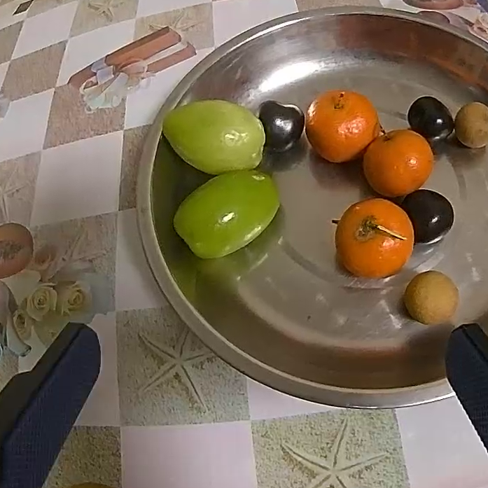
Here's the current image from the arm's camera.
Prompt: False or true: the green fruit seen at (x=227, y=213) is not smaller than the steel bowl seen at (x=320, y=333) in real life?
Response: False

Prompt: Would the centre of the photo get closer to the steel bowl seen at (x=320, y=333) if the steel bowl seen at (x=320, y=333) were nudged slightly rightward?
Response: No

